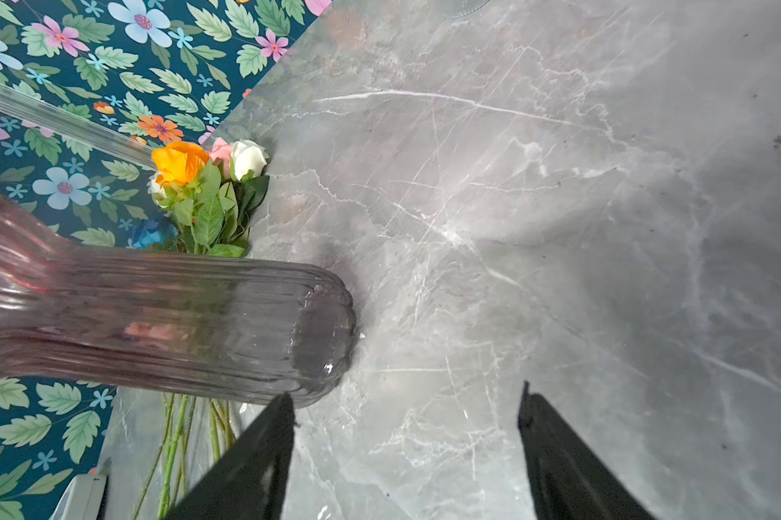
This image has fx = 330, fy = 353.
(1) Suppose a depth sensor read the vase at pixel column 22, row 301 as exactly as far away as the white rosebud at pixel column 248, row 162, and the reading for the white rosebud was accurate. Was the reading for the vase too low or too high?
Solution: Too high
(2) If the vase were knocked straight sideways toward the farther of the photo's left and right edges, which edge would it head for, left or right?
Solution: Right
(3) Is the white rosebud neither left of the centre nor in the exact middle of the photo?
Solution: No
(4) If both were the same real size, which would look bigger in the photo: the white rosebud or the vase?
Solution: The vase
(5) A horizontal line sweeps up the photo from the bottom edge. Which of the white rosebud or the vase does it touch first?
Solution: The vase
